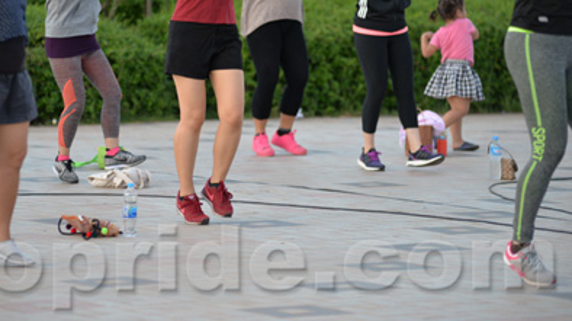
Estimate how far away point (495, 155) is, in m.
14.948
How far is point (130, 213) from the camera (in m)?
10.973
